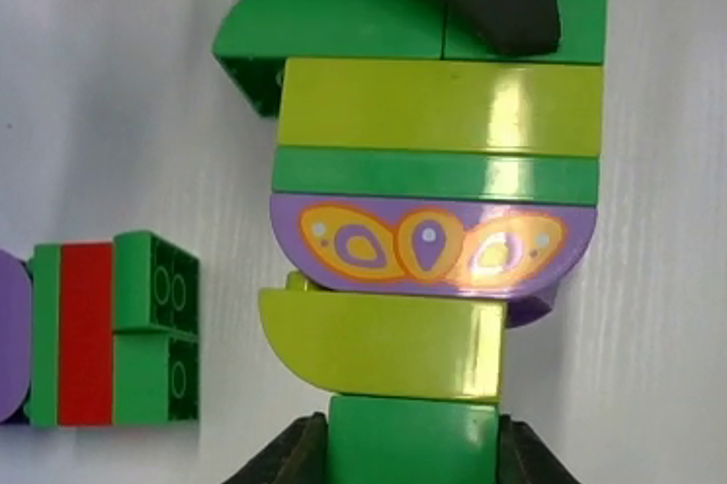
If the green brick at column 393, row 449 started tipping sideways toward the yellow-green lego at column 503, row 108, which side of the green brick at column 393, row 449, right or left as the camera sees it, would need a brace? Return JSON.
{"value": "right"}

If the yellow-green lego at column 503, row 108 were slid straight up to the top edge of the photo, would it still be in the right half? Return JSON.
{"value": "yes"}

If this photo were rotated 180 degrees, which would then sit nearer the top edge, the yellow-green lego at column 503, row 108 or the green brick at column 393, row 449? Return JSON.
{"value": "the green brick"}

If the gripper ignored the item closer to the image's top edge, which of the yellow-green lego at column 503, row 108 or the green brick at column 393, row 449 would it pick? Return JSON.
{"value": "the green brick"}

